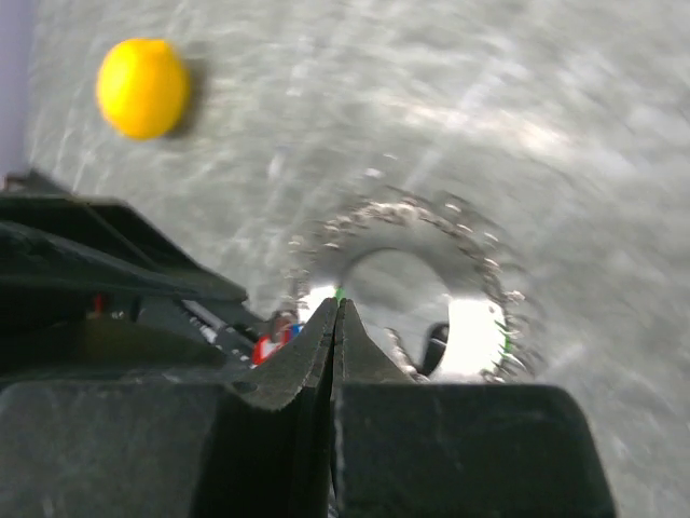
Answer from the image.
more distant: the spot at pixel (466, 302) or the spot at pixel (37, 290): The spot at pixel (466, 302)
further back: the spot at pixel (91, 87) or the spot at pixel (274, 319): The spot at pixel (91, 87)
the spot at pixel (235, 431) z-depth: 3.8 cm
depth to the spot at pixel (262, 205): 32.7 cm
dist the spot at pixel (274, 319) to the spot at pixel (110, 22): 38.1 cm
